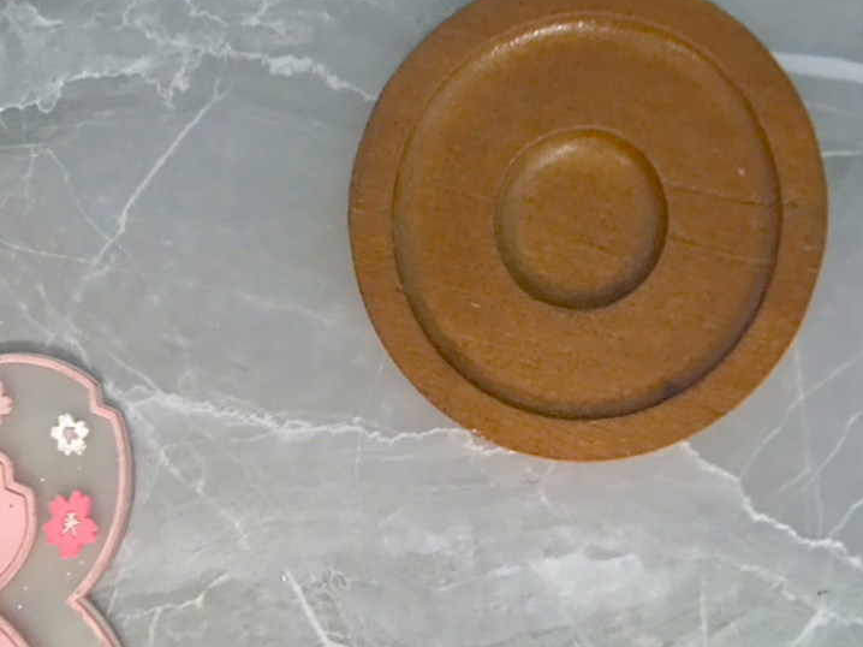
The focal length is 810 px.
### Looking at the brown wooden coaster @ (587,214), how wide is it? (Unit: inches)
4.3 inches

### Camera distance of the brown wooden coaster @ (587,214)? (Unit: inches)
7.7 inches

